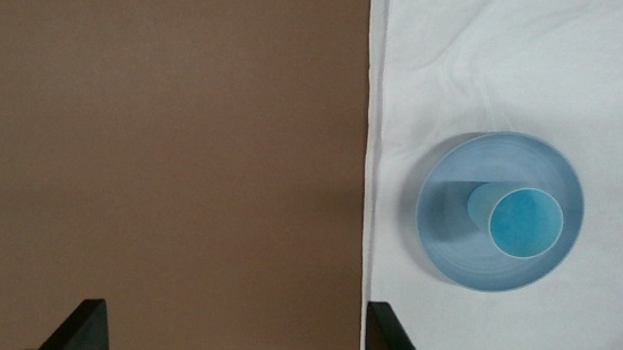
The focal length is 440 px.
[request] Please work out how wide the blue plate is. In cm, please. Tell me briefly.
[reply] I'd say 19.5 centimeters.
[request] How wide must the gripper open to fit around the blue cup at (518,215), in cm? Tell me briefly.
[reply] It's about 9.4 centimeters across.
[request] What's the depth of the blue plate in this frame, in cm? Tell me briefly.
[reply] 54.3 centimeters.
